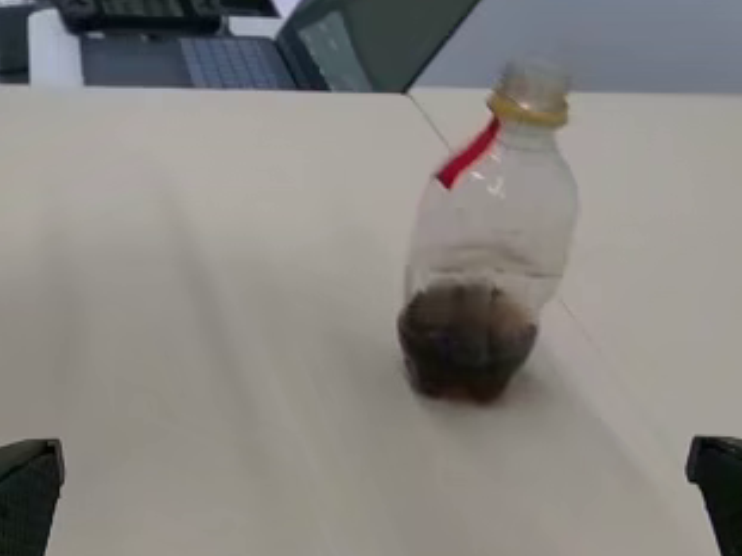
Where in the image do you see a bottle, and how far from the camera (in inches)? -> (487, 261), 15.5 inches
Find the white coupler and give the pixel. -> not in frame
Can you tell how far the laptop @ (347, 13) is from the camera, in inches? Just the number. -> 39.8
